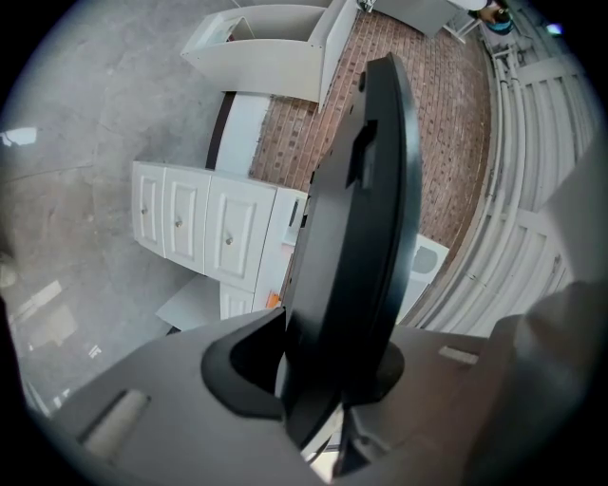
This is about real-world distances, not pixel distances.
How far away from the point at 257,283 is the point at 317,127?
3.468 feet

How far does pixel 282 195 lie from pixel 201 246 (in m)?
0.353

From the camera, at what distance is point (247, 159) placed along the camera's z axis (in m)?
0.921

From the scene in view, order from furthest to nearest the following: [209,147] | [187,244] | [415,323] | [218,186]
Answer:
[415,323] > [209,147] > [187,244] > [218,186]

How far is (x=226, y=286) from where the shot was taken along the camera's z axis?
510 millimetres

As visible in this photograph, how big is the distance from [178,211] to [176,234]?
9.9 centimetres

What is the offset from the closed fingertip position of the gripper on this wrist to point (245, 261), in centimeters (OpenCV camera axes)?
(-21.2, 2.2, 36.1)

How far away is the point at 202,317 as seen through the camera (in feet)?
2.757

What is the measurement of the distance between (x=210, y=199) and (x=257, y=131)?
79.1 cm

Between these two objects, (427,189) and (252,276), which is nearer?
(252,276)

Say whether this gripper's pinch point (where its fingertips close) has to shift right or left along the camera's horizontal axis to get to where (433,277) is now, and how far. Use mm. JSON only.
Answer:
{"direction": "right", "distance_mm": 991}

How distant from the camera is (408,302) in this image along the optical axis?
1.016 meters

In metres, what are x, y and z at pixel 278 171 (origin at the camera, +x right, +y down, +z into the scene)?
(-0.189, -0.501, 0.977)

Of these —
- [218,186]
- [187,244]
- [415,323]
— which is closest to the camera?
[218,186]

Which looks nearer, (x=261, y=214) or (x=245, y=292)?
(x=261, y=214)

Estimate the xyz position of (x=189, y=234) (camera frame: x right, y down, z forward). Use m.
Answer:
(-0.426, -0.018, 0.447)

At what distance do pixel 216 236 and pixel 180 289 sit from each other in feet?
3.314

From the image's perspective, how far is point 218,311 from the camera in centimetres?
93.6

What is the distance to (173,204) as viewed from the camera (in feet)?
1.348

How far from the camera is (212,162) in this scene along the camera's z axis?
2.945 ft

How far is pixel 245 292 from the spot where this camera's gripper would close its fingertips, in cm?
49.4

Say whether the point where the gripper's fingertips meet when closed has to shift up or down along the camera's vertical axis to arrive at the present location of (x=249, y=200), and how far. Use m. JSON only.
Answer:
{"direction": "up", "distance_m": 0.170}

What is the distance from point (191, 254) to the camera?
1.554 ft

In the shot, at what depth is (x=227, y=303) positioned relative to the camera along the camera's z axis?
539mm

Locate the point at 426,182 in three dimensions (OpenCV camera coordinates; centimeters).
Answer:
(102.3, -48.4, 94.9)

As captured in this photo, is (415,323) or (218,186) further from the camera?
(415,323)

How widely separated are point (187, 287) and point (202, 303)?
239 millimetres
